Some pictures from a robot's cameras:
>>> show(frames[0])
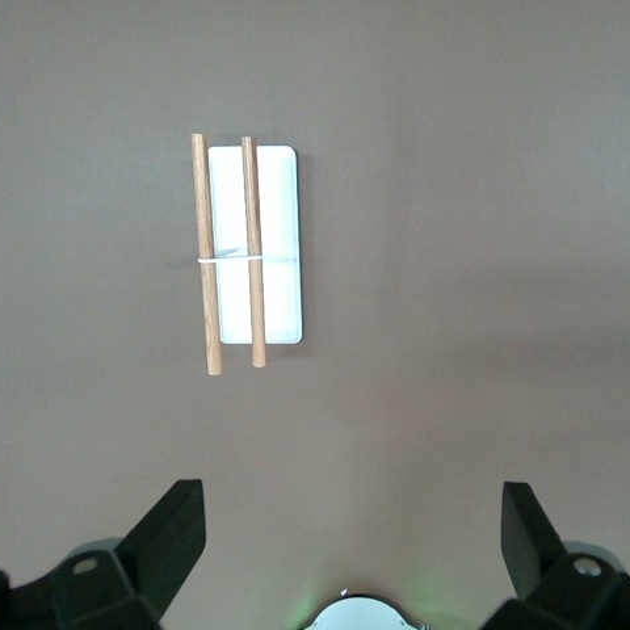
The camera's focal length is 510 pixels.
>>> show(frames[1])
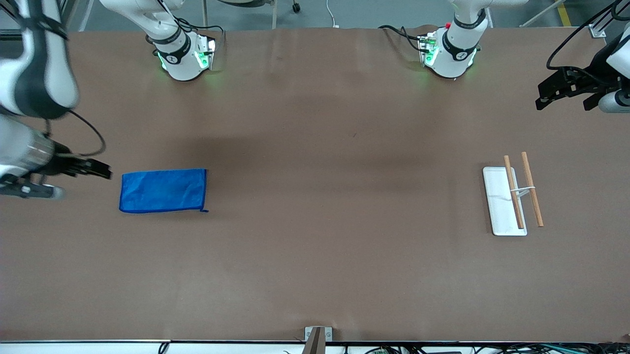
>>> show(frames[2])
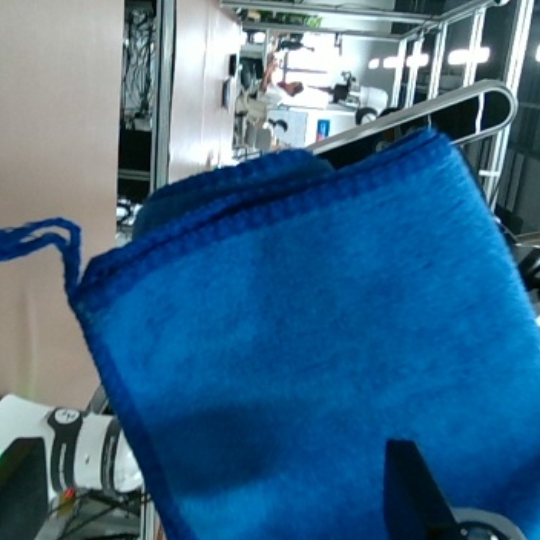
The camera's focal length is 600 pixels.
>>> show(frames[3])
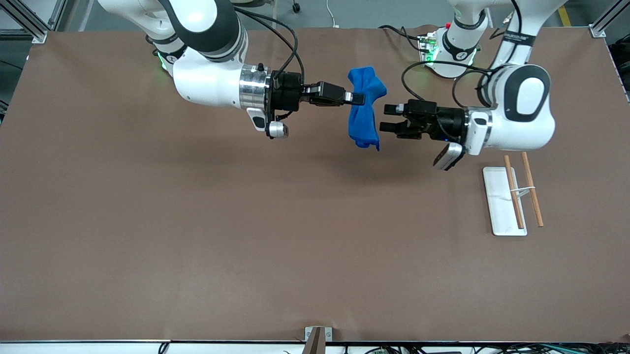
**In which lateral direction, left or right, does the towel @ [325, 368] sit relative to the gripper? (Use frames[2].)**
Right.

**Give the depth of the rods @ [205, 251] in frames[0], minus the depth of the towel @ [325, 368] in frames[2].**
37 centimetres.

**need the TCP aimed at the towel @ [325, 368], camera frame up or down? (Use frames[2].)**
Up.

